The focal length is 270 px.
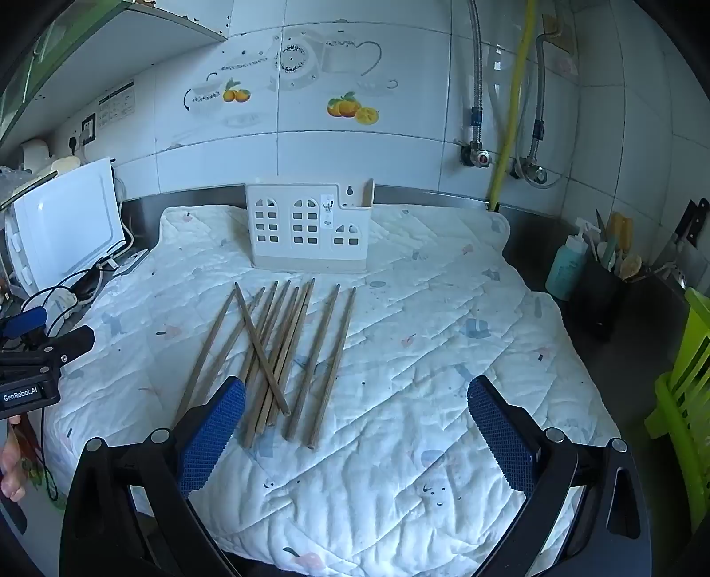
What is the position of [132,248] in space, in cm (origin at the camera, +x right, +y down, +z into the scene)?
(-58.2, -14.0, 53.3)

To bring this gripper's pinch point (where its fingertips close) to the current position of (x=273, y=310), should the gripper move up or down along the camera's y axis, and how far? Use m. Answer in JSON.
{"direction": "up", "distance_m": 0.025}

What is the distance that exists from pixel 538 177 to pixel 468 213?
6.69 inches

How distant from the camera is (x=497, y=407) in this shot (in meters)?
0.08

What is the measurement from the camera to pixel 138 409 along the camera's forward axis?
0.19 m

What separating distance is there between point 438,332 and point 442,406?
0.354 feet

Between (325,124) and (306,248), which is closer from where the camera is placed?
(306,248)

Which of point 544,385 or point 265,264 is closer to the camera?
point 544,385

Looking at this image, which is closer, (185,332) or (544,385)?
(544,385)

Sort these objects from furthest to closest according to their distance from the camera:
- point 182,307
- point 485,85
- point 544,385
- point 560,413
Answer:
point 485,85 > point 182,307 > point 544,385 > point 560,413

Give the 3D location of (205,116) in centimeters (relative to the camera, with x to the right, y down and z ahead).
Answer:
(-32.1, -40.0, 42.3)

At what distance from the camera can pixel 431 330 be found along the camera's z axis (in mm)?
320

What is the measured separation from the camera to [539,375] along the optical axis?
25.6 centimetres

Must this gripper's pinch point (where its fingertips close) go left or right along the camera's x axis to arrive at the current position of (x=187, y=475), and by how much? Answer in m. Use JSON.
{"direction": "left", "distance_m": 0.048}

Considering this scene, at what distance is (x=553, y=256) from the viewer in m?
0.51

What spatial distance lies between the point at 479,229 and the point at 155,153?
77.4cm

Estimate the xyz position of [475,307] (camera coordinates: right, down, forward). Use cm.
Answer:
(17.2, 0.9, 36.2)

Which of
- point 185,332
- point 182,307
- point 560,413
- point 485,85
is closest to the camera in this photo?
point 560,413

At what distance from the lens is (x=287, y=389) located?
244mm

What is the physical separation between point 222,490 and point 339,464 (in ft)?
0.31

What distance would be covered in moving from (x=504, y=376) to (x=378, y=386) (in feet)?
0.47

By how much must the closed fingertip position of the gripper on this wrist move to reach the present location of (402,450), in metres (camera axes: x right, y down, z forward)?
(0.038, 0.083, 0.065)

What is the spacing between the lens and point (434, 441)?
0.20 metres

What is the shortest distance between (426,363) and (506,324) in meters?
0.14

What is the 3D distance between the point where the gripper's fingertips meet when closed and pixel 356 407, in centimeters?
11.6

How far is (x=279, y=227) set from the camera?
0.39 m

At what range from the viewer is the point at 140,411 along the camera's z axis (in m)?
0.19
